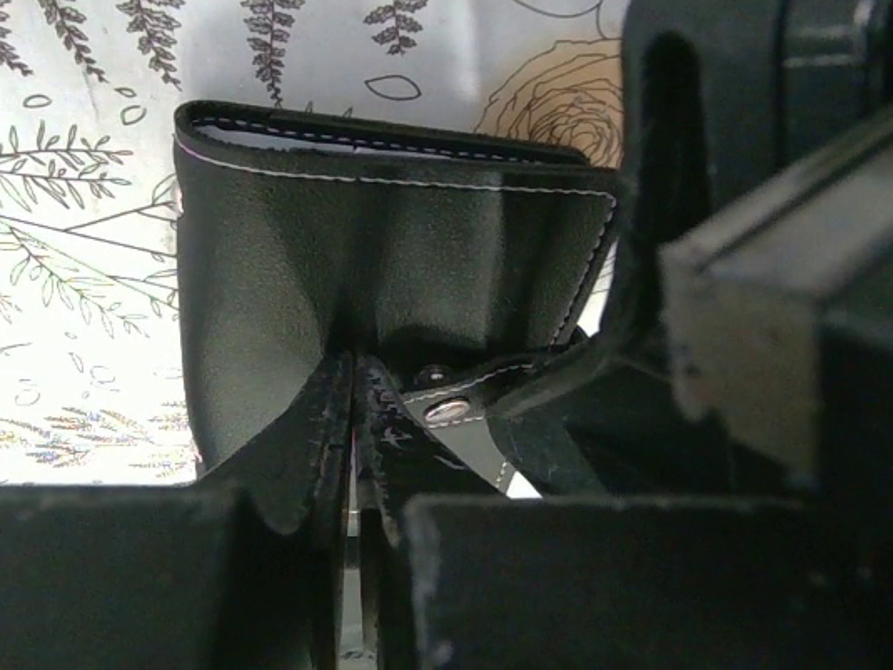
Straight-line distance, gripper fingertips to the wallet? I need it in centimetres.
=> Approx. 3.6 centimeters
